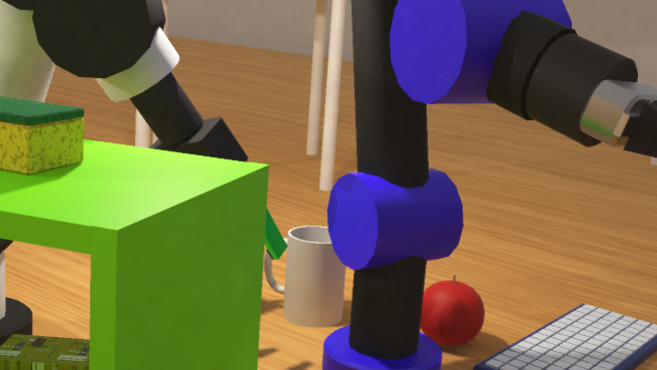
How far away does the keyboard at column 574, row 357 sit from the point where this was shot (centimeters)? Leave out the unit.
101.4
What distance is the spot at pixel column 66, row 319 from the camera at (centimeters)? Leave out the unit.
107.4
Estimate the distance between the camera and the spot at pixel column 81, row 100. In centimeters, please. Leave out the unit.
279.8
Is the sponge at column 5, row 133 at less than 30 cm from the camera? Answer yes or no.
no
